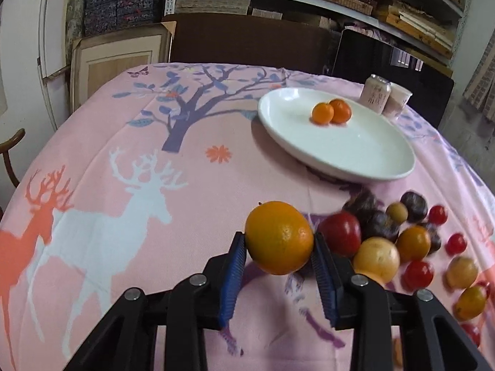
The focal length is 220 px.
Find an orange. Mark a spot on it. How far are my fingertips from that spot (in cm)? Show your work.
Where the fingertips would meet: pixel (277, 242), depth ≈ 13.1 cm
Orange: pixel (278, 233), depth ≈ 10.6 cm
Forward = object depth - fingertip depth = 10.6 - 13.1 = -2.5 cm
Right of the fingertips ≈ 0.0 cm
Down from the fingertips ≈ -1.1 cm
Distance = √(forward² + right² + down²) = √((-2.5)² + 0.0² + (-1.1)²) = 2.7 cm
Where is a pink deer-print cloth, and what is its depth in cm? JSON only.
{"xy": [146, 186], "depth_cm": 19.7}
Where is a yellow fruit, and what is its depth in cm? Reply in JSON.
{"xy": [376, 259], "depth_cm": 16.0}
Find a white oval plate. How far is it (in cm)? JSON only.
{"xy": [366, 148], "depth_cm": 33.5}
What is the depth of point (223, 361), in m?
0.108
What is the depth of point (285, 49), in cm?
101.2
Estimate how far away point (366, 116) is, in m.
0.394
